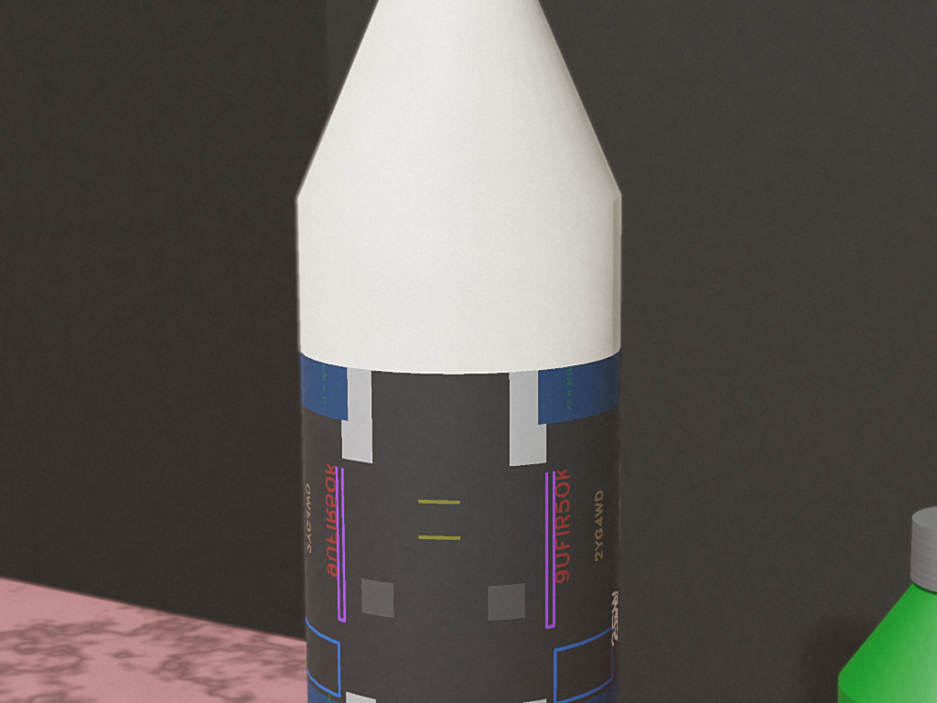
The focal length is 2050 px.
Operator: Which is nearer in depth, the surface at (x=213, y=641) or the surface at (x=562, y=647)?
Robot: The surface at (x=562, y=647).
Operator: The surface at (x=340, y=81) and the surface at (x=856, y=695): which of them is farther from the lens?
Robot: The surface at (x=340, y=81).
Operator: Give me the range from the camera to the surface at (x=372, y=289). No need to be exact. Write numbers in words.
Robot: Eighteen inches.
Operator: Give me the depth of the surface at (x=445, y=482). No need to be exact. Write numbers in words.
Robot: Eighteen inches.
